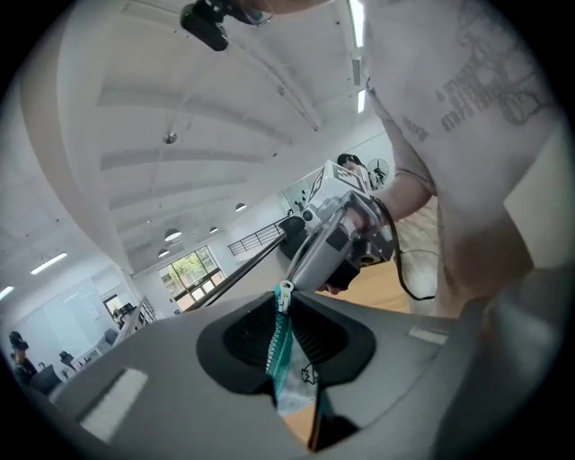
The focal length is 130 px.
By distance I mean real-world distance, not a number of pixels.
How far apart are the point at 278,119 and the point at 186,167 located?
301.2 cm

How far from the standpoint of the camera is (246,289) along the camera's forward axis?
2.678ft

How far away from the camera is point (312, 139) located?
190.66 inches

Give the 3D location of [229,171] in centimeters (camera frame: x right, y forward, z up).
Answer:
(-216.7, 490.5, 224.1)

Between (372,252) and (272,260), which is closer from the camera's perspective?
(372,252)

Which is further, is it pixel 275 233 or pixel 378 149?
pixel 275 233

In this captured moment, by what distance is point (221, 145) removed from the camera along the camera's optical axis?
340.3 cm

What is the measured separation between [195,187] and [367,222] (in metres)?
5.695

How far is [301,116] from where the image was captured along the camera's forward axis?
3.218 m

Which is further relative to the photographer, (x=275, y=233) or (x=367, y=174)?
(x=275, y=233)

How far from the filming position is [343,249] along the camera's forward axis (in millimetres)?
140

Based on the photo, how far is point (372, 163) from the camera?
408.4 cm

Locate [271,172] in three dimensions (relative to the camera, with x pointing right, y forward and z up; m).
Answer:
(-0.607, 6.131, 2.650)

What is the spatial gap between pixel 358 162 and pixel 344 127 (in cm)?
397.4

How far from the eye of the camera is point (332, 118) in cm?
411.4

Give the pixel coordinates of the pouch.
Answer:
(289, 360)

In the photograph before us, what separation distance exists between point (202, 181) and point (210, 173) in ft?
1.417

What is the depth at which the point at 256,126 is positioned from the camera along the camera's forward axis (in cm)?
319.8
